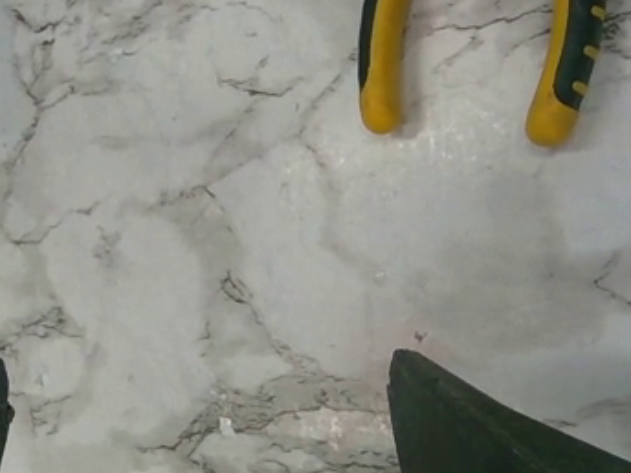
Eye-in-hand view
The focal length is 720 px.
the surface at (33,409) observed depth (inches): 12
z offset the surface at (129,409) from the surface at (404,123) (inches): 2
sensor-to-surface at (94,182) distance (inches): 11
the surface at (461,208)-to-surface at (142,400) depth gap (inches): 2
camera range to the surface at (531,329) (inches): 8
